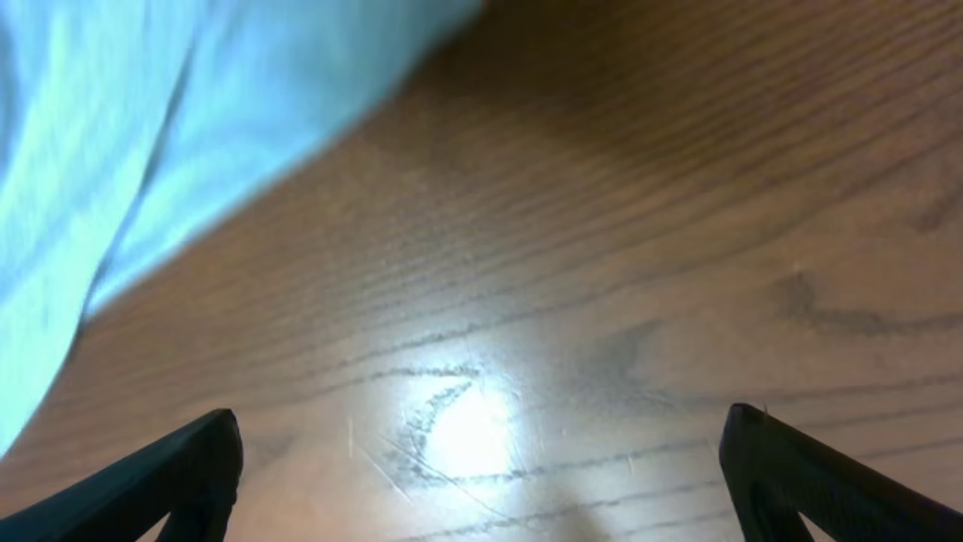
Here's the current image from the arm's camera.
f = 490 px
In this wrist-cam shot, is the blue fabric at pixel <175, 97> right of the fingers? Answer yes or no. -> No
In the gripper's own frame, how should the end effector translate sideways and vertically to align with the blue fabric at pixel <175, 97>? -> Left by 11.7 cm and up by 5.4 cm
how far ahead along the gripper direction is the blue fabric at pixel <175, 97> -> 12.4 cm
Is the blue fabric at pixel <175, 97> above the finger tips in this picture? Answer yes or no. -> Yes
